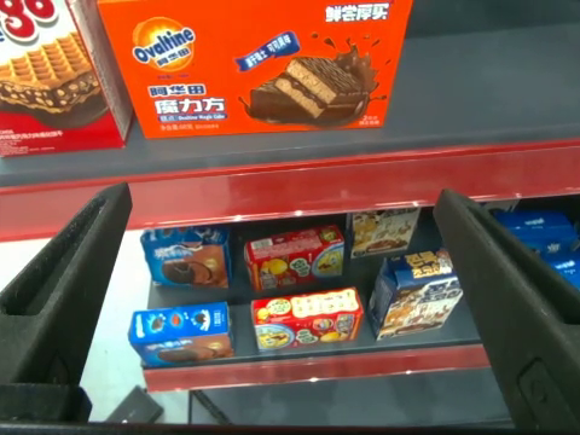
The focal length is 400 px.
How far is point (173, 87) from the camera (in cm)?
23.3
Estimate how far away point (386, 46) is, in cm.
20.7
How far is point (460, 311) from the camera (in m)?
0.535
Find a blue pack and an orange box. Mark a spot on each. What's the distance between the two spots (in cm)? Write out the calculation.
Blue pack: at (180, 334), depth ≈ 46.6 cm
Orange box: at (264, 65), depth ≈ 21.9 cm
Gap in the image plane ≈ 23.6 cm
Depth gap = 46.6 - 21.9 = 24.7 cm
Distance = sqrt(gap in the image plane^2 + depth gap^2) = sqrt(23.6^2 + 24.7^2) = 34.2 cm
